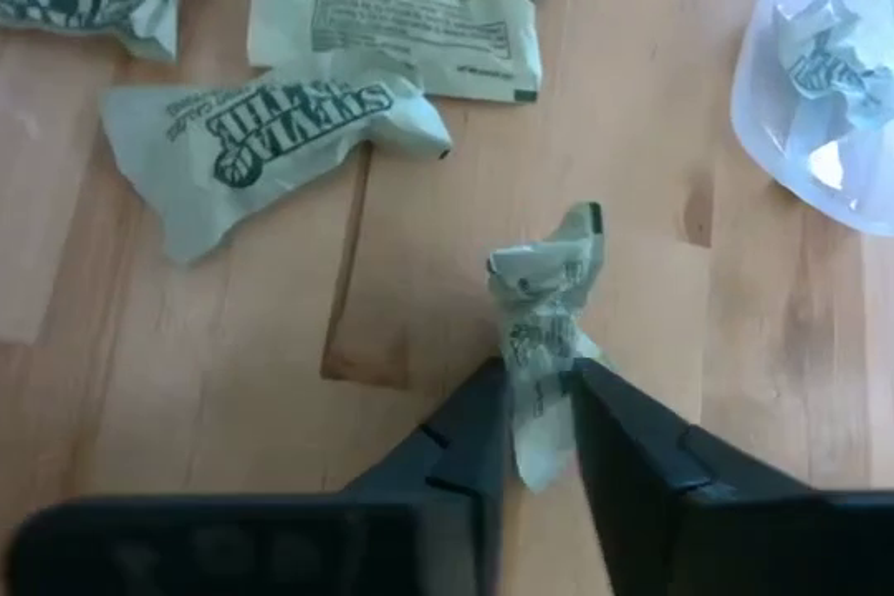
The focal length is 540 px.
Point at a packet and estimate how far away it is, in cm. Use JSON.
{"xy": [217, 148], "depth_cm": 8.9}
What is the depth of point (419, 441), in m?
0.07
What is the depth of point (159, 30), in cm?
8.9
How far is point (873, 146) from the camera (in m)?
0.15
